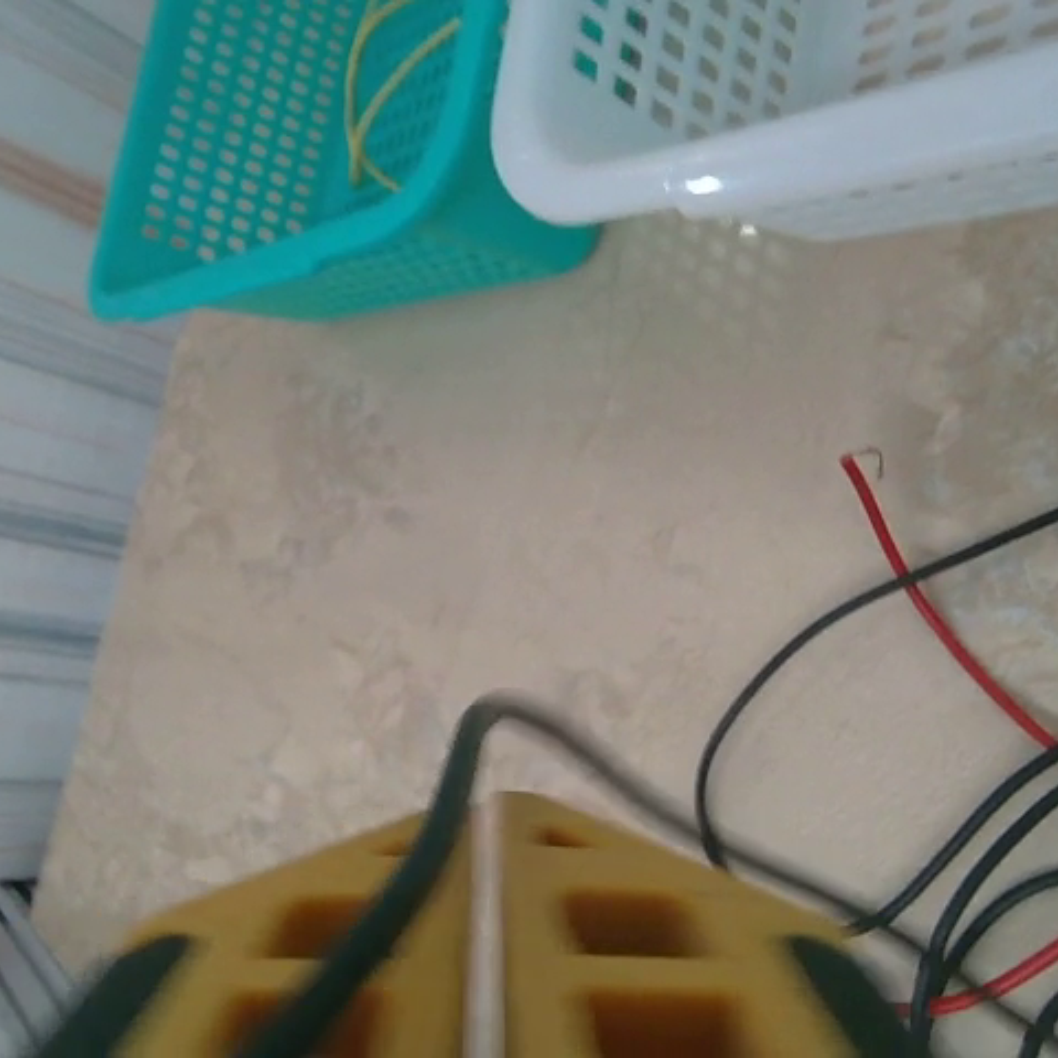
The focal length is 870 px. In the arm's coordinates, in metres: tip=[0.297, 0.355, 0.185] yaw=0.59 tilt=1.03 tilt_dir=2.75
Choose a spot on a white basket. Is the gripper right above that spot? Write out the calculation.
White basket: pixel (821, 120)
Spot straight below the gripper: (967, 826)
Offset right in the picture ≈ 0.025 m, after correcting for the viewing angle (in raw pixels, the point is left of the landing spot)
Offset up in the picture ≈ 0.123 m
Picture right, in the arm's axes = (cos(yaw), sin(yaw)) = (cos(0.59), sin(0.59)) = (0.831, 0.556)
Picture up, in the arm's axes = (-sin(yaw), cos(yaw)) = (-0.556, 0.831)
Move = offset right · picture right + offset up · picture up = 0.025 · (0.831, 0.556) + 0.123 · (-0.556, 0.831) = (-0.048, 0.116) m
New position = tip + move = (0.297, 0.355) + (-0.048, 0.116) = (0.249, 0.471) m
Length of the move = √((-0.048)² + 0.116²) = 0.126 m
Lined up (within 0.02 m)? 0.126 ≥ 0.02, so no
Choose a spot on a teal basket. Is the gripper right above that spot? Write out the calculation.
Teal basket: pixel (236, 210)
Spot straight below the gripper: (967, 826)
Offset right in the picture ≈ -0.284 m
Offset up in the picture ≈ 0.300 m
Picture right, in the arm's axes = (cos(yaw), sin(yaw)) = (cos(0.59), sin(0.59)) = (0.831, 0.556)
Picture up, in the arm's axes = (-sin(yaw), cos(yaw)) = (-0.556, 0.831)
Move = offset right · picture right + offset up · picture up = -0.284 · (0.831, 0.556) + 0.300 · (-0.556, 0.831) = (-0.403, 0.091) m
New position = tip + move = (0.297, 0.355) + (-0.403, 0.091) = (-0.106, 0.446) m
Length of the move = √((-0.403)² + 0.091²) = 0.413 m
Lined up (within 0.02 m)? 0.413 ≥ 0.02, so no
